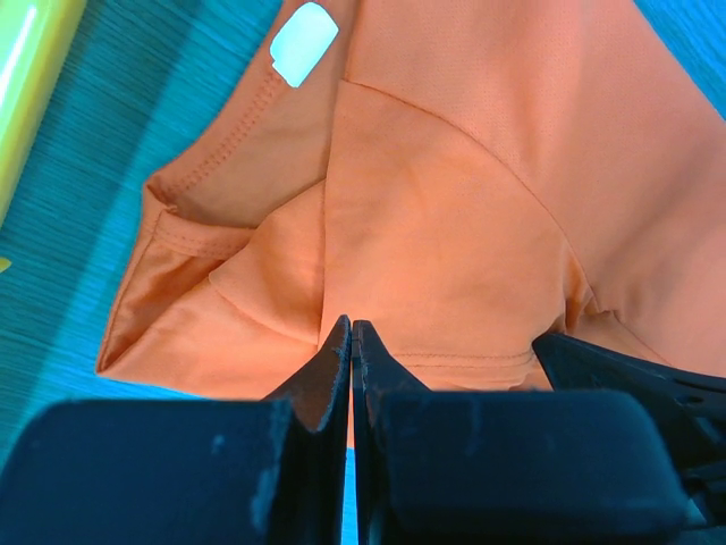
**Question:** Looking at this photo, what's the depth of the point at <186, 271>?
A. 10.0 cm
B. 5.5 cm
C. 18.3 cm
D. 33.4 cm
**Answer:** C. 18.3 cm

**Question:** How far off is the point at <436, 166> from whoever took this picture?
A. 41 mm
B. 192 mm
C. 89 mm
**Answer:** B. 192 mm

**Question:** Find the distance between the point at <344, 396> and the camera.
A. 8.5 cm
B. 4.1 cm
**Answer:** A. 8.5 cm

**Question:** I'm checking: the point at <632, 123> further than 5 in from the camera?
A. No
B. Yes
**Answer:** B. Yes

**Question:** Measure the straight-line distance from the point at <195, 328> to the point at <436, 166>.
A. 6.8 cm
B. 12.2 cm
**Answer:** B. 12.2 cm

